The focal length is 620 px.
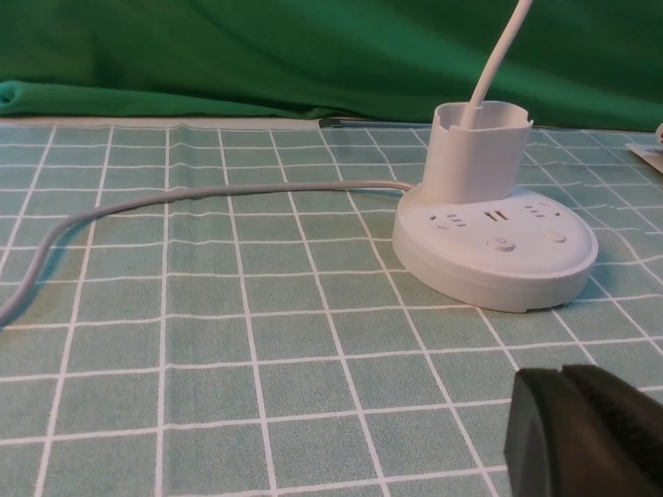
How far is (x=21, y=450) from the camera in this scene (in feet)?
0.892

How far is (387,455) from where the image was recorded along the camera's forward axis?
28.9 centimetres

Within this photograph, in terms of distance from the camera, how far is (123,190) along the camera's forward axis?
47.6 centimetres

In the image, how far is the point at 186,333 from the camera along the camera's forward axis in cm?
34.7

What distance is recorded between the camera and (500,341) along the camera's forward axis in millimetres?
367

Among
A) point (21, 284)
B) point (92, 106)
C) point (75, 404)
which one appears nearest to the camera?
point (75, 404)

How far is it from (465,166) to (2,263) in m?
0.304

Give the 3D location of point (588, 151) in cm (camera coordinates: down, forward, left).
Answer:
(-9.5, 61.6, -25.0)

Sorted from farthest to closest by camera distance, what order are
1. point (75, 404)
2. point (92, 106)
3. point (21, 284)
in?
point (92, 106) > point (21, 284) > point (75, 404)

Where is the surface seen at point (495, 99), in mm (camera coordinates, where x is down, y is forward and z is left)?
(-148, 621, -162)

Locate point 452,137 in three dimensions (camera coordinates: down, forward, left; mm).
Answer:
(-73, 412, -80)

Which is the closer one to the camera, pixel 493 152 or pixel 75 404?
pixel 75 404

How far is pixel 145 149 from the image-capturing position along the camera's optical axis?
1.770 ft

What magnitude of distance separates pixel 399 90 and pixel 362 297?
0.973ft

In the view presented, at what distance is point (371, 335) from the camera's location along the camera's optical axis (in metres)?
0.360

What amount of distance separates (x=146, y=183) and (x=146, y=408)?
23.6 centimetres

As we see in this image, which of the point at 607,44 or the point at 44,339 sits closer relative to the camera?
the point at 44,339

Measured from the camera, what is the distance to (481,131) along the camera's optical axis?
410 millimetres

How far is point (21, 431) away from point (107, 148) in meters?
0.310

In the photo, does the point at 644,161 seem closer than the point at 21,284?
No

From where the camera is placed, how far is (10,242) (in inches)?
15.93

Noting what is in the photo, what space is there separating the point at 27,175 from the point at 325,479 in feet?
1.142

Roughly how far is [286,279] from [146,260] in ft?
0.302
